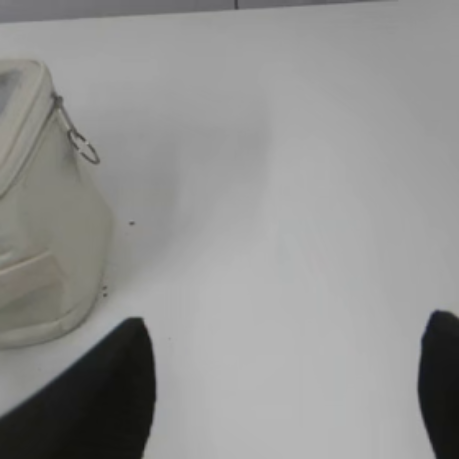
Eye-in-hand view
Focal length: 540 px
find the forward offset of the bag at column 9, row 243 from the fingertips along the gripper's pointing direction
0.192 metres
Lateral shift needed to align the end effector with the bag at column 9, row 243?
0.157 metres to the left
